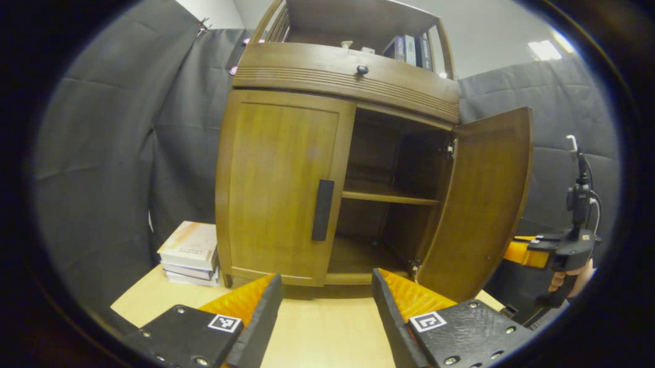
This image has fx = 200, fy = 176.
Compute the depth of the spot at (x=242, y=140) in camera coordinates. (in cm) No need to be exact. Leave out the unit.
40

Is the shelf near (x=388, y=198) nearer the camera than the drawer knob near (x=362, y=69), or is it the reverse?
drawer knob

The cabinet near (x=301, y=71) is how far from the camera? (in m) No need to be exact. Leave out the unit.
0.38

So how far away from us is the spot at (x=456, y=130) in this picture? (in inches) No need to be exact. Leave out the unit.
17

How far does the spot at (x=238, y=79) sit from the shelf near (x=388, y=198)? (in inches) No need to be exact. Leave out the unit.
20

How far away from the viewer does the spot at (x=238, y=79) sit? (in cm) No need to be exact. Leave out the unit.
37

